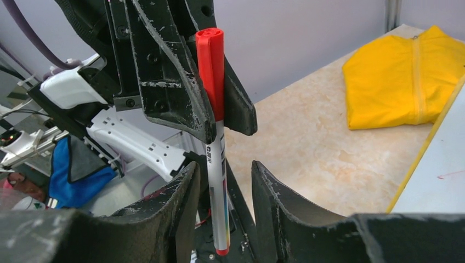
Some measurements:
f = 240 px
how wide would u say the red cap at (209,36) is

Approximately 1.1 cm.

